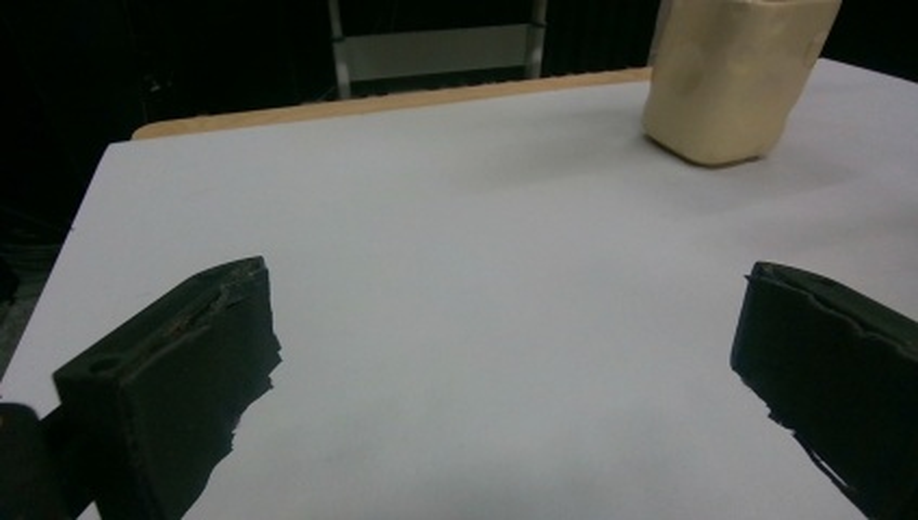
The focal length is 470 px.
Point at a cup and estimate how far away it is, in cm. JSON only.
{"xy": [735, 74], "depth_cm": 30.2}
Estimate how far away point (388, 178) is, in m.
0.326
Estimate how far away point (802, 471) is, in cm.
16.4
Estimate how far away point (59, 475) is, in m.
0.054
